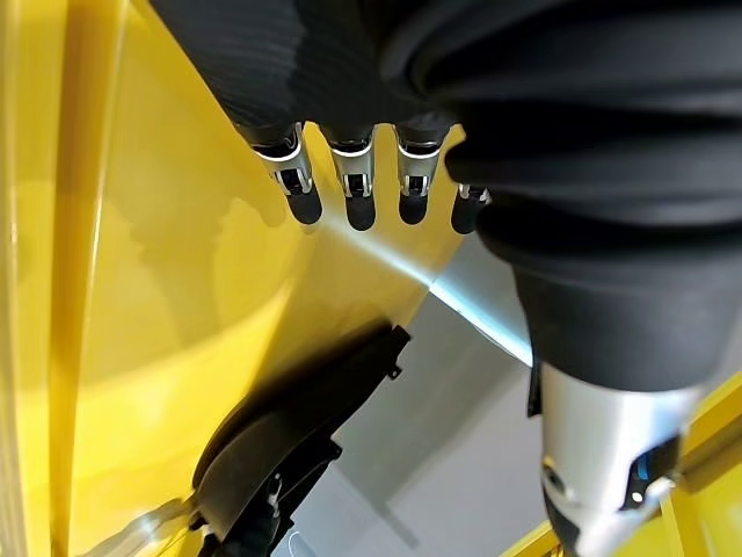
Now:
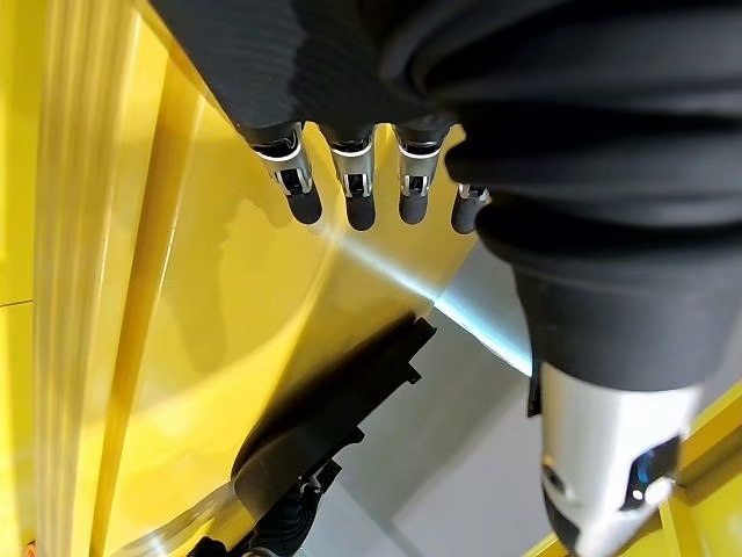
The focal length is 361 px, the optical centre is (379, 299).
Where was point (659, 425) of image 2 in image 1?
on the gripper
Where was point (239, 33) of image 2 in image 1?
on the gripper
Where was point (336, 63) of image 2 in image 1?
on the gripper
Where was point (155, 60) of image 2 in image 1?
out of view
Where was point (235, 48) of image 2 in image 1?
on the gripper
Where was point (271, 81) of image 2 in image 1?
on the gripper
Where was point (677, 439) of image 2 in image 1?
on the gripper
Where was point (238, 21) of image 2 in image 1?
on the gripper
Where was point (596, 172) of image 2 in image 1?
on the gripper
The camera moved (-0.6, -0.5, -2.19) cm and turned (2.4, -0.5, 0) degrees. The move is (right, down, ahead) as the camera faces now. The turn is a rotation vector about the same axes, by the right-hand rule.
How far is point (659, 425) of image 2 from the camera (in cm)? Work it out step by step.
In image 1: it moves with the camera, so can't triangulate
Depth ≈ 6.0 cm
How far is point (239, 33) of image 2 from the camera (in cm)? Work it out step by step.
In image 1: it moves with the camera, so can't triangulate
Depth ≈ 6.5 cm
